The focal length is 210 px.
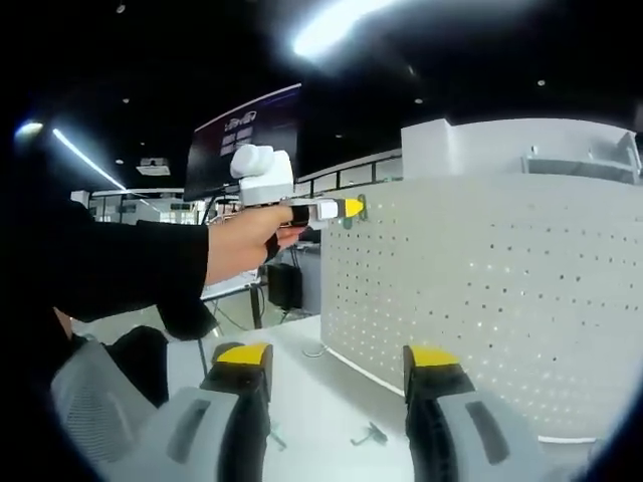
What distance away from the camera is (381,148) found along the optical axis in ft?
11.64

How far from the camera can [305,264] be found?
2.61m

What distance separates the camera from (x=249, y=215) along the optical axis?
8.78 inches

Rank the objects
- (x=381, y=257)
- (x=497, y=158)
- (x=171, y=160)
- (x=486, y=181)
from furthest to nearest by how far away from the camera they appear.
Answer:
(x=171, y=160)
(x=497, y=158)
(x=381, y=257)
(x=486, y=181)

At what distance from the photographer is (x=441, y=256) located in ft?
0.86

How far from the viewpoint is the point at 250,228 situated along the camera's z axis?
0.22m

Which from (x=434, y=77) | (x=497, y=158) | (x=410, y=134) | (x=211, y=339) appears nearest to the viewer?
(x=211, y=339)

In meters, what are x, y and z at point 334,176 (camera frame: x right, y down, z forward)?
(-0.004, -1.679, 4.891)

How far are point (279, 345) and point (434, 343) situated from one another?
0.38 meters

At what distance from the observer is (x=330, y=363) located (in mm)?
423

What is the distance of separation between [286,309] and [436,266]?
2.52 meters

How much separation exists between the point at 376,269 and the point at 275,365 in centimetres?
30.1

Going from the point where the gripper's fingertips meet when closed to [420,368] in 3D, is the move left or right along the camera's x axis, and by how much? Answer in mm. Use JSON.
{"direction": "right", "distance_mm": 28}

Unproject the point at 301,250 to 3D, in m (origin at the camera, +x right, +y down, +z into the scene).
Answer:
(-0.429, 0.055, 2.802)

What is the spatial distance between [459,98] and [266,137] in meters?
2.54

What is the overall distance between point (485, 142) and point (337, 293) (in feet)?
9.15

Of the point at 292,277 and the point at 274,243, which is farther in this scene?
the point at 292,277

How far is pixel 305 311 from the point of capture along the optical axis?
259.4cm

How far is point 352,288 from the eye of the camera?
15.80 inches

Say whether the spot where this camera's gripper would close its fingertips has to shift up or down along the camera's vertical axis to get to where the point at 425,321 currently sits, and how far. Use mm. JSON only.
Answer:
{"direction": "down", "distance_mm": 57}

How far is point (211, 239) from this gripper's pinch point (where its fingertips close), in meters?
0.17

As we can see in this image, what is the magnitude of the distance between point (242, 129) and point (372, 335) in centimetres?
73.8

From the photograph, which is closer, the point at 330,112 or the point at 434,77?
the point at 434,77

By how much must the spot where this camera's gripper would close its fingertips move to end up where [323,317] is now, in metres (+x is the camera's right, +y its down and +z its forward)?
(-0.038, 0.113, 0.355)

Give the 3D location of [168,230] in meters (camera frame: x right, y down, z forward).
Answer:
(-0.171, -0.016, 0.170)

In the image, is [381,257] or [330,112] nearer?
[381,257]

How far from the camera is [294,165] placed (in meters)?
0.55
